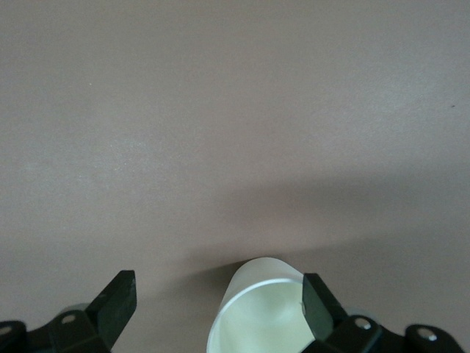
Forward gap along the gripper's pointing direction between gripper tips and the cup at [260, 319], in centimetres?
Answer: 5.3 centimetres
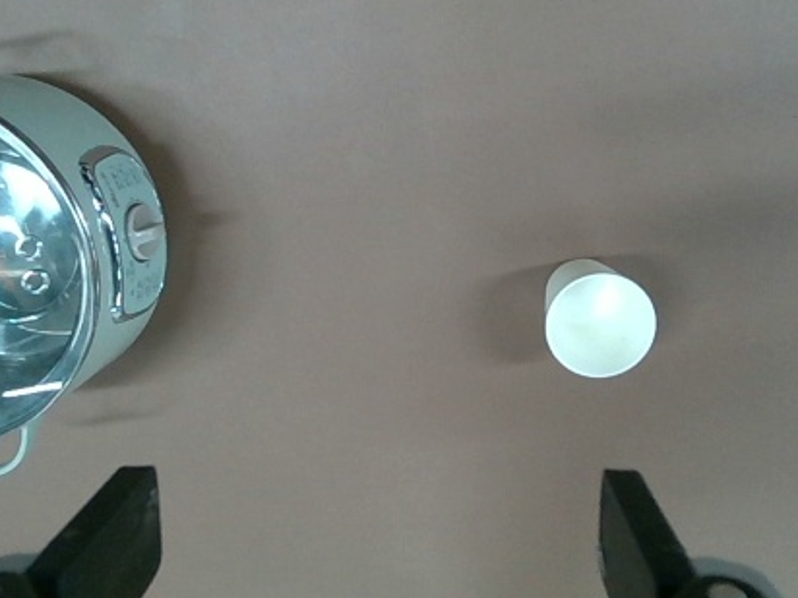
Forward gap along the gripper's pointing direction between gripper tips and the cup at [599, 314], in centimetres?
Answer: 36.1 centimetres
